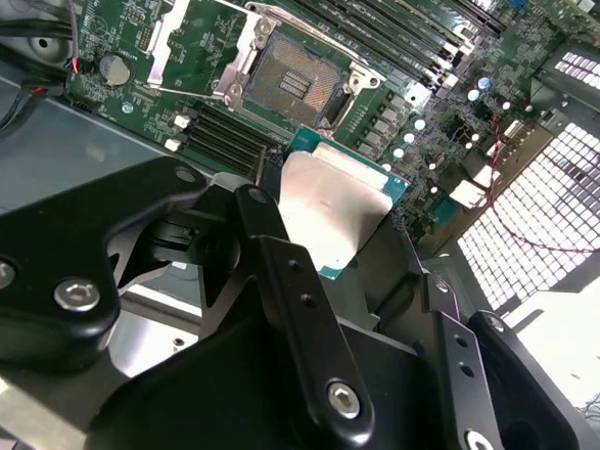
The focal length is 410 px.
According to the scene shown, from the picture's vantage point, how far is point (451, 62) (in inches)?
10.56

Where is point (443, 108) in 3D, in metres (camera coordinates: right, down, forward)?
(0.104, -0.084, 0.294)

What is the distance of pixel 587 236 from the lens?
21.8 cm

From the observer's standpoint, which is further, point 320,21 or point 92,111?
point 92,111

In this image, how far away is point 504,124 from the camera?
0.292 meters

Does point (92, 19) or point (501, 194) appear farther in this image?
point (501, 194)

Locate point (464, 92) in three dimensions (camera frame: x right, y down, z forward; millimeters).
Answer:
(117, -94, 287)

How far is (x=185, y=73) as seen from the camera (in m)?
0.280

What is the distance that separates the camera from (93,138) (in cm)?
27.9

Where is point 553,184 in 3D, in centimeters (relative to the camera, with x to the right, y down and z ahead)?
(16.0, -2.5, 25.4)

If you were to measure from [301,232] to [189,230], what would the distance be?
0.058 m

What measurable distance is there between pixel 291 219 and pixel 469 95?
0.199 m

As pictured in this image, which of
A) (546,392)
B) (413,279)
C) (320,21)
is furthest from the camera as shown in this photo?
(320,21)

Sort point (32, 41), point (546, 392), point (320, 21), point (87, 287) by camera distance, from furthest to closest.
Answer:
point (32, 41), point (320, 21), point (546, 392), point (87, 287)

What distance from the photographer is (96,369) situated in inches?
2.42

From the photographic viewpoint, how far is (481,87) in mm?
277

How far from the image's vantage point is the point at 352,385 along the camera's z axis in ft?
0.211

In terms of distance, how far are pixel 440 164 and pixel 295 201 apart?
0.207 m

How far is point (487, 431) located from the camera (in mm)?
71

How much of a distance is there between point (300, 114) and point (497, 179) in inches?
5.98

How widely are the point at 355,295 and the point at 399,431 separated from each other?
22.9 cm

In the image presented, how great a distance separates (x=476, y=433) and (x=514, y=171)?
0.261 metres
